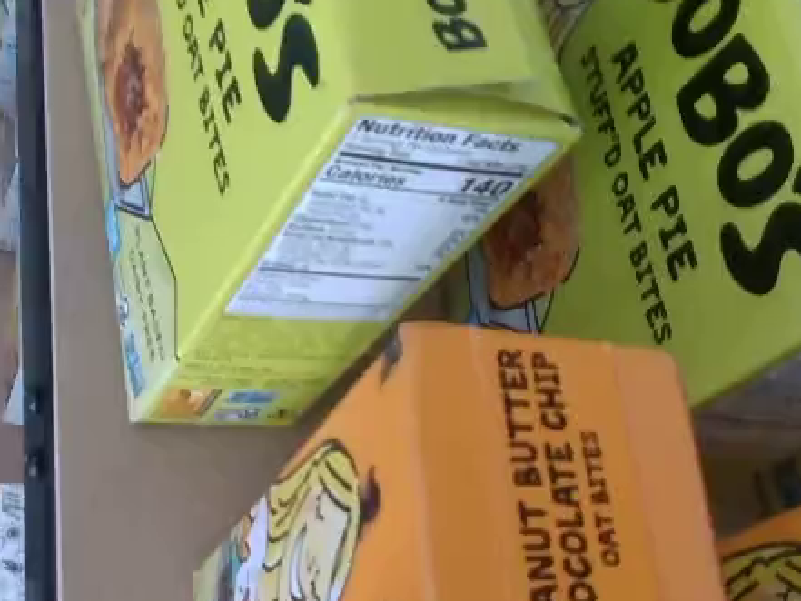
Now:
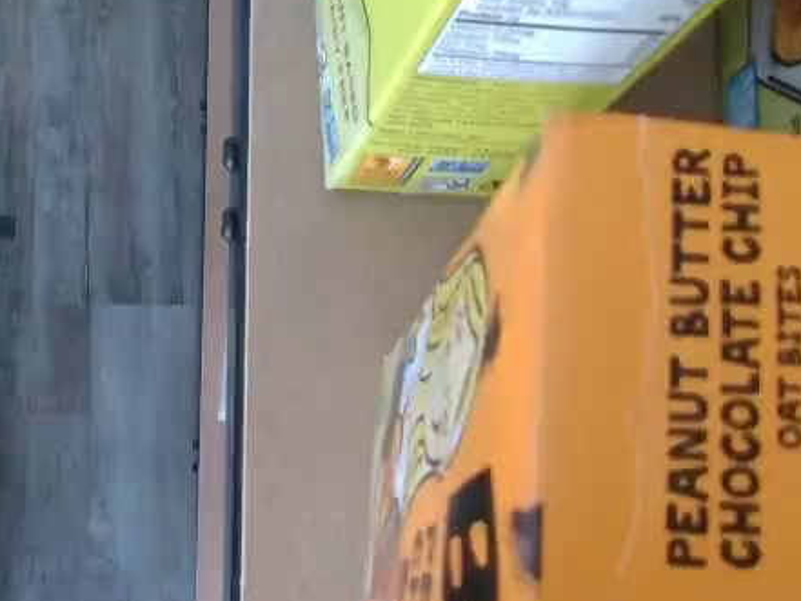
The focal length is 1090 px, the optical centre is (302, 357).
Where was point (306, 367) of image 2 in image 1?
[120, 589]
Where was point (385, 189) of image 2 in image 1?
[185, 421]
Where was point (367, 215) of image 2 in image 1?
[169, 445]
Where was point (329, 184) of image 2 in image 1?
[134, 418]
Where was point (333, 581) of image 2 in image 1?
out of view
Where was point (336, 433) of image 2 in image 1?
out of view
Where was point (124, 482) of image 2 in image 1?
out of view
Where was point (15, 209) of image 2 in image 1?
out of view
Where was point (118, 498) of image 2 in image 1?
out of view
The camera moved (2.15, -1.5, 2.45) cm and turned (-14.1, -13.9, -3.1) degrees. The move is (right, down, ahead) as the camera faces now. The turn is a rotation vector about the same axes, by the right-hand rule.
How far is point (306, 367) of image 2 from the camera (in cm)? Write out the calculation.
In image 1: (120, 589)
Lens distortion: small
With the camera's turn undone = (120, 589) rotated by (14.1, 13.9, 3.1) degrees = (384, 312)
Parallax in x = 384 - 306 = 78 px
Pixels from centre = 384 - 302 = 82 px
Depth = (focal length × move right - pixels from centre × move ahead) / parallax = (1090 × 2.15 - 82 × 2.45) / 78 = (2343.5 - 200.9) / 78 = 2142.6 / 78 = 27.5 cm
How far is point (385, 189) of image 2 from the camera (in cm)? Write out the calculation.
In image 1: (185, 421)
Lens distortion: small
With the camera's turn undone = (185, 421) rotated by (14.1, 13.9, 3.1) degrees = (456, 150)
Parallax in x = 456 - 385 = 71 px
Pixels from centre = 456 - 302 = 154 px
Depth = (focal length × move right - pixels from centre × move ahead) / parallax = (1090 × 2.15 - 154 × 2.45) / 71 = (2343.5 - 377.3) / 71 = 1966.2 / 71 = 27.7 cm
